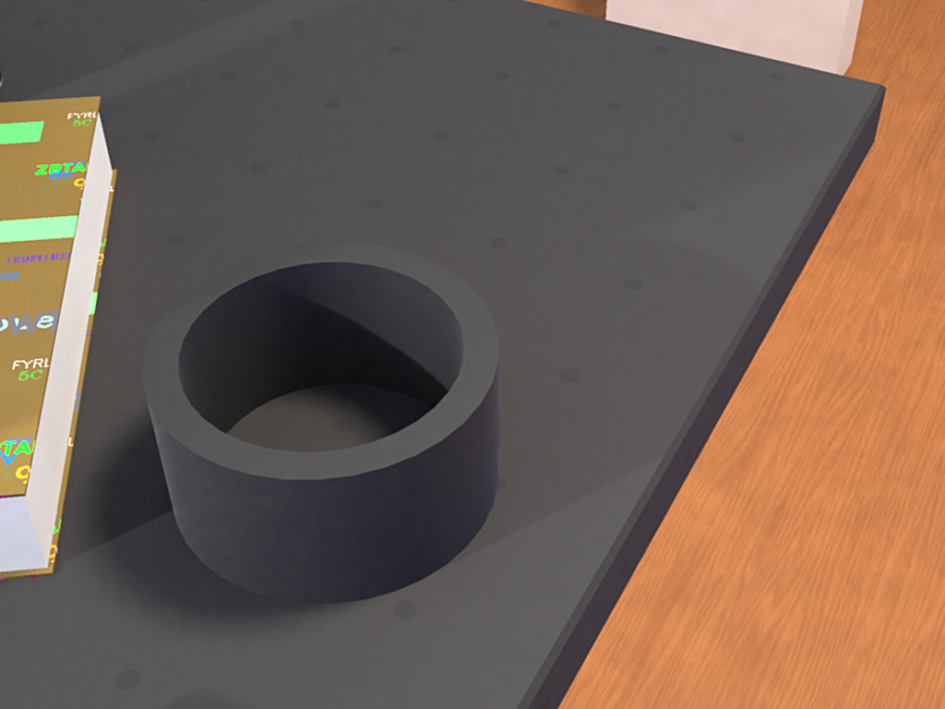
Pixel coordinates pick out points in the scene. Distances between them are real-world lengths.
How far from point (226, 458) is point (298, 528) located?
0.025 m

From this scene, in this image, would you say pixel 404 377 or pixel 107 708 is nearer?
pixel 107 708

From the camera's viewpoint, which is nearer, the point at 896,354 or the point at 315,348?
the point at 315,348

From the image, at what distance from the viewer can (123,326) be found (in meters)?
0.438

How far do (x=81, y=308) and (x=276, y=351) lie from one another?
7.5 centimetres

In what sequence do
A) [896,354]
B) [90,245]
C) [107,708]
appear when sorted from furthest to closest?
[896,354], [90,245], [107,708]

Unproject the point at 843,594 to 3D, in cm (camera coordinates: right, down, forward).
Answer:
(36.5, 23.6, 130.8)

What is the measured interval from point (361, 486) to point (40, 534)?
95 millimetres

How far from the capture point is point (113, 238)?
47.3cm

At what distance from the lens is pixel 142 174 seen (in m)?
0.503

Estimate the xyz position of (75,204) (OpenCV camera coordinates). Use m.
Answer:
(-0.129, -0.049, 0.433)

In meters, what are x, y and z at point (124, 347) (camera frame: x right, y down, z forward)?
(-0.112, -0.002, 0.430)

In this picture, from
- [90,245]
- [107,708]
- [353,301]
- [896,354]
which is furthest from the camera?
[896,354]

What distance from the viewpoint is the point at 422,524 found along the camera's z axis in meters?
0.344

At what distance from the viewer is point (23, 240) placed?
1.374 feet

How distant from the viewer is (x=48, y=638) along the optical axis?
1.132ft

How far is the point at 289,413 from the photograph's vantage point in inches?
15.99

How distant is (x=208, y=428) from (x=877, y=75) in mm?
1900

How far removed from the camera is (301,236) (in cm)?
47.3

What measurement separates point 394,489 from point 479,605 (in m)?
0.045

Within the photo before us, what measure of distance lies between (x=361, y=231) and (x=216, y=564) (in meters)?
0.158

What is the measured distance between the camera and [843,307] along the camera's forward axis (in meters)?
1.635

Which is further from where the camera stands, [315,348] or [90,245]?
[90,245]
